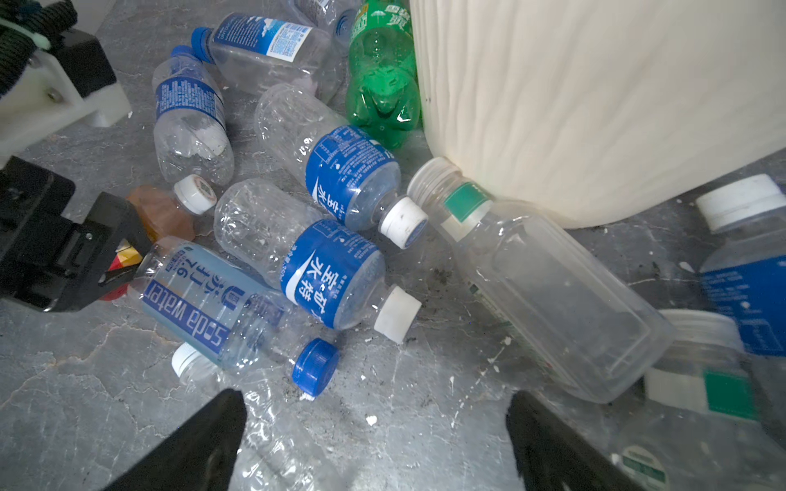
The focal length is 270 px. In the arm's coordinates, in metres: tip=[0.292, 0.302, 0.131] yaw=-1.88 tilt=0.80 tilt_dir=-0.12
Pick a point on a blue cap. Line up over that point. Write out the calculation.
Blue cap: at (317, 360)
Where the gripper would land: (402, 368)
Offset right in the image ≈ -0.046 m
Offset up in the image ≈ 0.008 m
Image right, in the arm's axes = (cos(yaw), sin(yaw)) = (cos(-1.88), sin(-1.88)) = (-0.304, -0.953)
Image up, in the arm's axes = (-sin(yaw), cos(yaw)) = (0.953, -0.304)
Move = offset right × image right + offset up × image up = -0.046 × (-0.304, -0.953) + 0.008 × (0.953, -0.304) = (0.022, 0.041) m
New position = tip + move = (0.292, 0.302) + (0.022, 0.041) = (0.314, 0.343) m
Length of the move = √(0.022² + 0.041²) = 0.047 m
Already lined up (within 0.02 m)? 0.047 ≥ 0.02, so no
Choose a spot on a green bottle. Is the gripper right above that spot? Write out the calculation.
Green bottle: at (383, 94)
Where the gripper would land: (402, 368)
Offset right in the image ≈ -0.002 m
Offset up in the image ≈ 0.182 m
Image right, in the arm's axes = (cos(yaw), sin(yaw)) = (cos(-1.88), sin(-1.88)) = (-0.304, -0.953)
Image up, in the arm's axes = (-sin(yaw), cos(yaw)) = (0.953, -0.304)
Move = offset right × image right + offset up × image up = -0.002 × (-0.304, -0.953) + 0.182 × (0.953, -0.304) = (0.174, -0.053) m
New position = tip + move = (0.292, 0.302) + (0.174, -0.053) = (0.466, 0.249) m
Length of the move = √(0.174² + (-0.053)²) = 0.182 m
Lined up (within 0.02 m)? 0.182 ≥ 0.02, so no
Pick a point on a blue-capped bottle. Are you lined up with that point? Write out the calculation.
Blue-capped bottle: at (189, 130)
Where the gripper would land: (402, 368)
Offset right in the image ≈ -0.187 m
Offset up in the image ≈ 0.194 m
Image right, in the arm's axes = (cos(yaw), sin(yaw)) = (cos(-1.88), sin(-1.88)) = (-0.304, -0.953)
Image up, in the arm's axes = (-sin(yaw), cos(yaw)) = (0.953, -0.304)
Move = offset right × image right + offset up × image up = -0.187 × (-0.304, -0.953) + 0.194 × (0.953, -0.304) = (0.242, 0.119) m
New position = tip + move = (0.292, 0.302) + (0.242, 0.119) = (0.534, 0.421) m
Length of the move = √(0.242² + 0.119²) = 0.270 m
Lined up (within 0.02 m)? 0.270 ≥ 0.02, so no
